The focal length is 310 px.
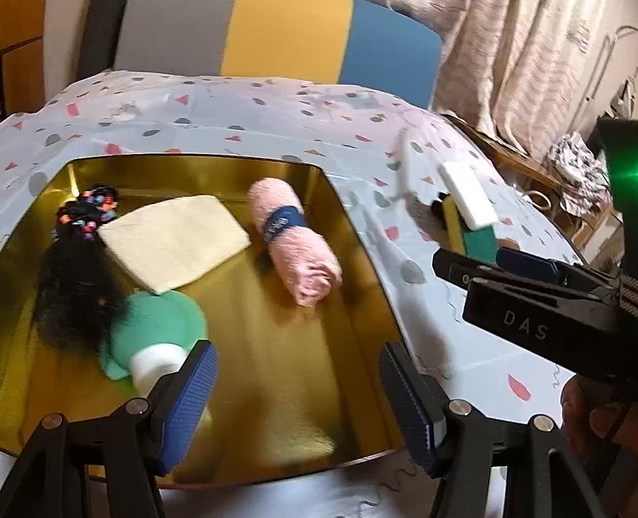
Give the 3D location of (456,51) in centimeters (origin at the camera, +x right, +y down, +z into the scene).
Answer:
(60.2, -87.5, 99.9)

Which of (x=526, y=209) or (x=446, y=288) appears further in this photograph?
(x=526, y=209)

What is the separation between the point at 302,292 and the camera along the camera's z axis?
228 mm

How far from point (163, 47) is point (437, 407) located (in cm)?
109.3

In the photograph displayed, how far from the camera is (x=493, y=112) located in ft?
3.53

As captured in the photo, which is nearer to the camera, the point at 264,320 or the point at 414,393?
the point at 414,393

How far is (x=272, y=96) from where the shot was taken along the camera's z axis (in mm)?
673

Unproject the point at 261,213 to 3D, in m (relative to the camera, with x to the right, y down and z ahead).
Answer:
(-0.049, -0.039, 0.258)

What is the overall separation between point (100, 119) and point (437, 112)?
129.3cm

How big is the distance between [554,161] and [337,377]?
1.90 metres

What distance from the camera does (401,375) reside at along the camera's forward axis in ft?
0.30

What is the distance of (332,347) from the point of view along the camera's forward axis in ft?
0.74

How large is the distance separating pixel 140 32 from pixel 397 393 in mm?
1130

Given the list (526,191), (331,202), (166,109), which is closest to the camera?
(331,202)

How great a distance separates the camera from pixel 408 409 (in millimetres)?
83

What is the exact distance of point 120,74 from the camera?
60.6 centimetres

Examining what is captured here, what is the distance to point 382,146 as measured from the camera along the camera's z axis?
597 millimetres

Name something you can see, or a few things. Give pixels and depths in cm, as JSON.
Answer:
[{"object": "rolled pink towel", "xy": [294, 242], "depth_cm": 22.9}, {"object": "folded cream cloth", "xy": [173, 244], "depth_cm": 22.3}, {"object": "white sponge", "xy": [468, 200], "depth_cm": 35.8}, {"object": "gold tray", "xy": [284, 378], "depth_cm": 20.1}, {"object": "green squeeze bottle", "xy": [152, 332], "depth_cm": 15.6}, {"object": "green-yellow scrub sponge", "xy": [476, 240], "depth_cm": 36.1}]
